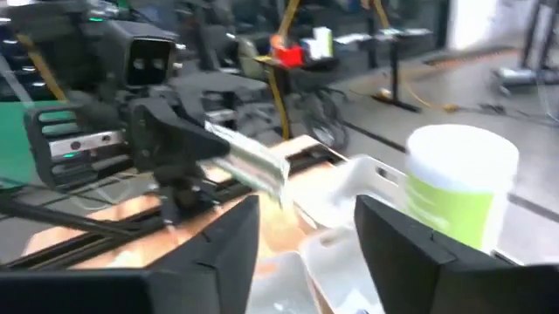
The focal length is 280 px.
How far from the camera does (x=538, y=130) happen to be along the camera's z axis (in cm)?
230.1

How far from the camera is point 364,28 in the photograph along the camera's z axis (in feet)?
11.978

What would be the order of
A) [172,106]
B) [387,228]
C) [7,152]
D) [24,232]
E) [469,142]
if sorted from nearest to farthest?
[387,228] < [172,106] < [469,142] < [24,232] < [7,152]

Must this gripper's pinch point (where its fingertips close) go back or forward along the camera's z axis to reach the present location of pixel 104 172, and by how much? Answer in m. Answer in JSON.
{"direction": "forward", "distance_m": 0.114}

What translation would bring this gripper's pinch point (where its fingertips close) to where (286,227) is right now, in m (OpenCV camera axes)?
(-0.008, 0.121, 0.451)

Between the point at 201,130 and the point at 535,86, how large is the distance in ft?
12.511

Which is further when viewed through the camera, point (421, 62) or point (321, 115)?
point (421, 62)

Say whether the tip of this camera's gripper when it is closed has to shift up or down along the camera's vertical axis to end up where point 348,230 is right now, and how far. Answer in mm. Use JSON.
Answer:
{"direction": "down", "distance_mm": 97}

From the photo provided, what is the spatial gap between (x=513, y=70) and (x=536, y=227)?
2286 mm

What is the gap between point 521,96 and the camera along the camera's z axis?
2861mm

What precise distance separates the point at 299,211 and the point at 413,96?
10.870 feet

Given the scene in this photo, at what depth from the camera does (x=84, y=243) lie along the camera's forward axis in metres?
0.593

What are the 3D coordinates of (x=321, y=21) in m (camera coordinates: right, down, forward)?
(0.421, -1.546, 3.213)

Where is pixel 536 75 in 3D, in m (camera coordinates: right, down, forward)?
(2.524, -0.816, 2.807)

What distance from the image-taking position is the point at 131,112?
21.3cm

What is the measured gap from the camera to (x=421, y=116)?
2876mm

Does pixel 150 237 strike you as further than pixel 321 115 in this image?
No

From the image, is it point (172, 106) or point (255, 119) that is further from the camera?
point (255, 119)

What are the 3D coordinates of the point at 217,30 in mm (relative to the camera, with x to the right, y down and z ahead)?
(-784, -1482, 3291)

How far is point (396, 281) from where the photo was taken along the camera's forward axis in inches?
2.94

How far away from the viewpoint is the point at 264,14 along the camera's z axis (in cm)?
340.1

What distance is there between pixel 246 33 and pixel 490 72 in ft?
10.365

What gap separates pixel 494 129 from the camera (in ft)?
7.967

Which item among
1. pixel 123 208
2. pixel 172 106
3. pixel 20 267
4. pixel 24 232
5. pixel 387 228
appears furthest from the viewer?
pixel 24 232

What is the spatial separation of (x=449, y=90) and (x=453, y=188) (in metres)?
3.597

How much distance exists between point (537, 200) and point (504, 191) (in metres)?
1.848

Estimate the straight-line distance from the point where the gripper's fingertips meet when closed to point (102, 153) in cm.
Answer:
18.6
